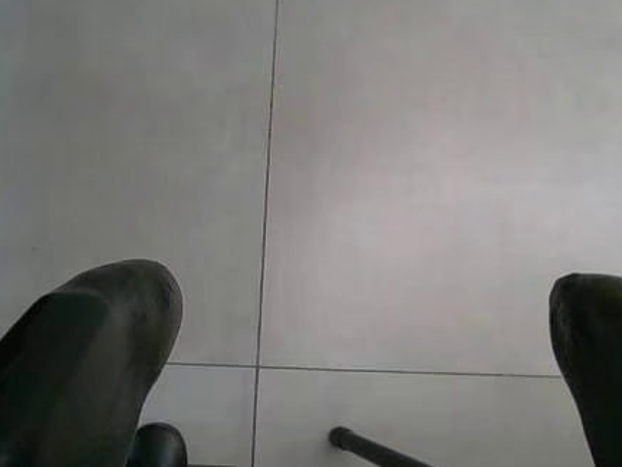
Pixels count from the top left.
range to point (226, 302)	26in
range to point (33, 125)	25in
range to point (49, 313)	3in
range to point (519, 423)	27in
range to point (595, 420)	3in
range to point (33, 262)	25in
